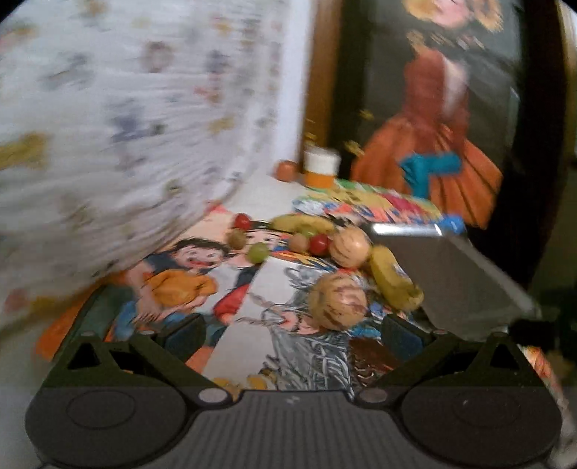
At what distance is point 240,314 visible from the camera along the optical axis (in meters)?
0.247

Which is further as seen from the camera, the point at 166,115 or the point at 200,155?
the point at 200,155

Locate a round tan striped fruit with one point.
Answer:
(337, 302)

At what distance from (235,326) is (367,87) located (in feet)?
3.084

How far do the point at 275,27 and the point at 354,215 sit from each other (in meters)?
0.468

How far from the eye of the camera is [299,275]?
32.2 cm

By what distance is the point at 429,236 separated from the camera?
1.576 feet

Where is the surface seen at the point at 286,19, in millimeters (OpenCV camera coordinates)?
(-8, -625, 616)

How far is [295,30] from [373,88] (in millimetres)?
360

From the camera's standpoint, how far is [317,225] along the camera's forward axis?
16.78 inches

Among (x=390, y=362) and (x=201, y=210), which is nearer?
(x=390, y=362)

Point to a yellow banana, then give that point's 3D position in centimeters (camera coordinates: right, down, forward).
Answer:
(392, 282), at (11.3, 5.0, 27.8)

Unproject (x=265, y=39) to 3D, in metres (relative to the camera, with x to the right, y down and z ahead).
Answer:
(-0.050, -0.417, 0.474)

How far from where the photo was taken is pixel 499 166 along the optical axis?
0.824 meters

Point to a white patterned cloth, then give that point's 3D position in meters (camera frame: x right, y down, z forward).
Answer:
[124,122], at (-0.149, -0.103, 0.203)

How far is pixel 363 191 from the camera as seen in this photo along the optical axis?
2.427 feet

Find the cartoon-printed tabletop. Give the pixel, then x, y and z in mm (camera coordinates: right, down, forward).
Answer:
(187, 274), at (-115, 45, 296)

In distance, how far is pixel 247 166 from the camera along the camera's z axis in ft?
1.736

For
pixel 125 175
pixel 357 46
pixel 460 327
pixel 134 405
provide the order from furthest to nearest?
pixel 357 46 > pixel 460 327 > pixel 125 175 > pixel 134 405

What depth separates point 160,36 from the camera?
19.9 cm

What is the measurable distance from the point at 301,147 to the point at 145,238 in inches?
24.18
